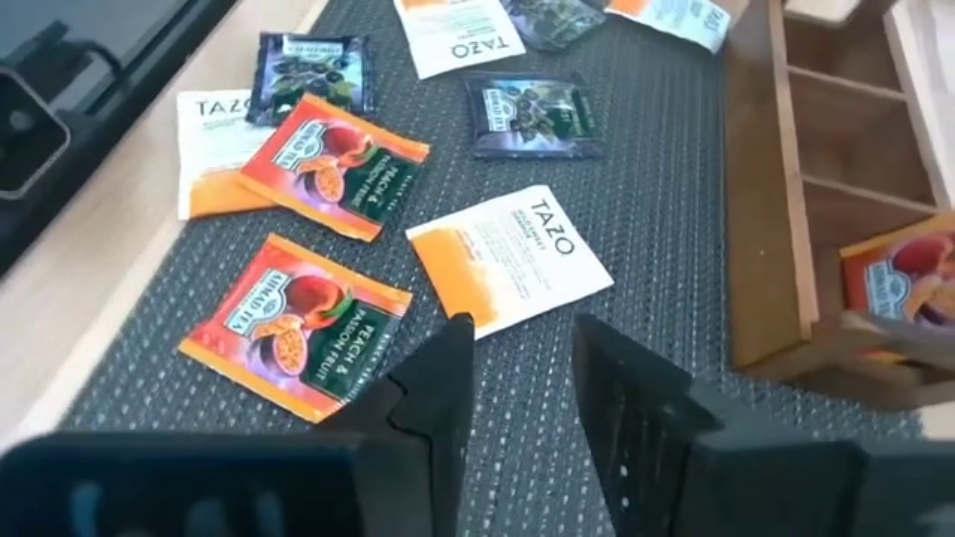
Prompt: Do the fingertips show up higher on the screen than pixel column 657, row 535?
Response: yes

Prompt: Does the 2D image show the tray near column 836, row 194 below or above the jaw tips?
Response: above

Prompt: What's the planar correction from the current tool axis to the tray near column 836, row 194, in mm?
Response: right 156 millimetres, then up 9 millimetres

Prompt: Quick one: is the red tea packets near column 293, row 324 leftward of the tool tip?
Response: yes

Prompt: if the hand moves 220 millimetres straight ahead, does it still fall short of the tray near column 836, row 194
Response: no

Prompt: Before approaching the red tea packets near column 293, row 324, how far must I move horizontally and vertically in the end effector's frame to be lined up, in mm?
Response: left 89 millimetres, then down 40 millimetres

